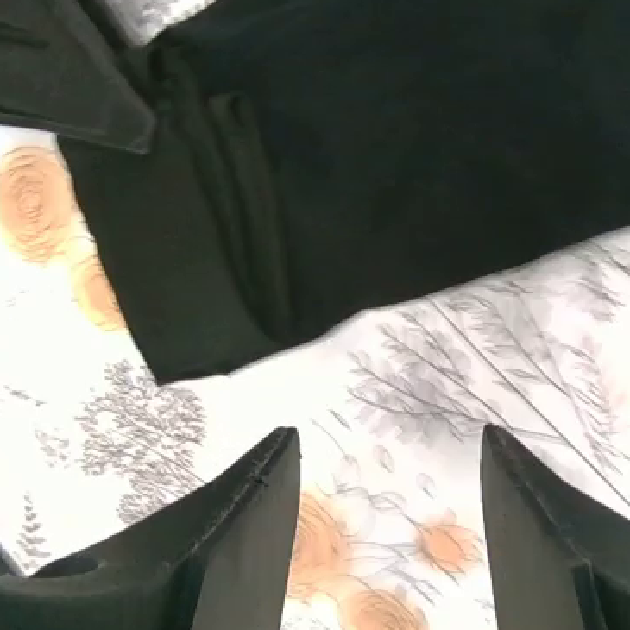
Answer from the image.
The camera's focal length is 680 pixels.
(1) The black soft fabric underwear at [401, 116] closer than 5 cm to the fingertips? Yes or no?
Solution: No.
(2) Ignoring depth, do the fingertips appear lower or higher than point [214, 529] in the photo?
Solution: Higher.
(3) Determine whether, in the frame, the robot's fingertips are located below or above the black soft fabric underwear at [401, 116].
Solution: Below.
